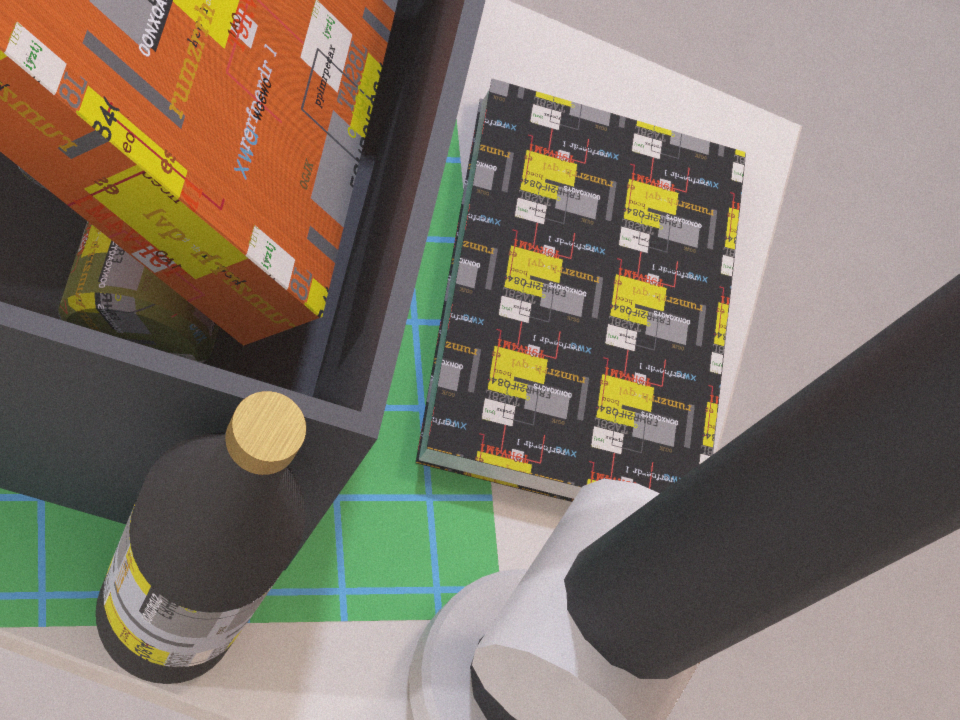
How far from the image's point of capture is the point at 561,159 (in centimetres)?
121.3

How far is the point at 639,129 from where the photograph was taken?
1237 mm

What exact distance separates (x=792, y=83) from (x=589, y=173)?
1188mm

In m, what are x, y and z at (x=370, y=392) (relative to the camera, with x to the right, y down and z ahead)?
(-0.050, 0.015, 0.908)

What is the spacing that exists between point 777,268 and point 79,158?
4.719 feet

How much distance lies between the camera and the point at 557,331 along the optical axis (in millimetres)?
1168

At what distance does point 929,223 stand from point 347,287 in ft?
4.399

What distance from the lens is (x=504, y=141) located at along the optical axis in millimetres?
1206

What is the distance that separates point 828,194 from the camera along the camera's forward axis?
2300 millimetres

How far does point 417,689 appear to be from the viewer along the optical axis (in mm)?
1070

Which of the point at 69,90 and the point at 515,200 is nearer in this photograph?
the point at 69,90

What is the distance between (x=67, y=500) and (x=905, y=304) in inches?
55.41

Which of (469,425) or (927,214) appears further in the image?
(927,214)

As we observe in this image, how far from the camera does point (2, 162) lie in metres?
1.135

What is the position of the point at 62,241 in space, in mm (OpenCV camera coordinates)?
(-237, -67, 1127)

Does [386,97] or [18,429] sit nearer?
[18,429]

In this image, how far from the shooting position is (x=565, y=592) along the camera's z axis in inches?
36.54

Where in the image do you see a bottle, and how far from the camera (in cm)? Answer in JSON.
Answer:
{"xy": [204, 544], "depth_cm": 86.8}
